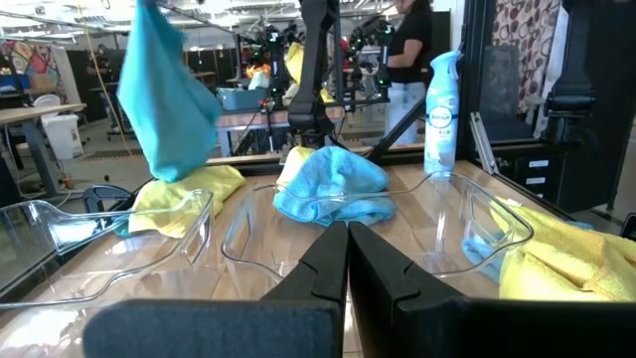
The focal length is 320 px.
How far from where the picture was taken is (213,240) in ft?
1.593

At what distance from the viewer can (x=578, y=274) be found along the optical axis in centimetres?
25.8

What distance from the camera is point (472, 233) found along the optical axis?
1.365ft

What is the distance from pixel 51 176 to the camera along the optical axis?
3096 millimetres

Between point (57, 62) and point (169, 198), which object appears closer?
point (169, 198)

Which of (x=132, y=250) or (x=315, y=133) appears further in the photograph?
(x=315, y=133)

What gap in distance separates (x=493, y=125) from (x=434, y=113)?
0.908ft

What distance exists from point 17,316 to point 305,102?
56.5 centimetres

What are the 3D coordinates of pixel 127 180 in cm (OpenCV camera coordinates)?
(-186.1, -1.3, 308.4)

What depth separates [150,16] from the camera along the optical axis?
50.3 cm

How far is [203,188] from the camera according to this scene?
2.083 feet

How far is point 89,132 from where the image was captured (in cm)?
460.2

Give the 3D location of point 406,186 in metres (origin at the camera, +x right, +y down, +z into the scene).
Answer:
(0.170, 0.009, 0.634)

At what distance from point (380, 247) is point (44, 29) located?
5274mm

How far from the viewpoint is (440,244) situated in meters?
0.430

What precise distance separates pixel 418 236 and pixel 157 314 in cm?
45.1

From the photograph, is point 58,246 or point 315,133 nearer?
point 58,246

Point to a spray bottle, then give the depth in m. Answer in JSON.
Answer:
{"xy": [439, 110], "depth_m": 0.606}
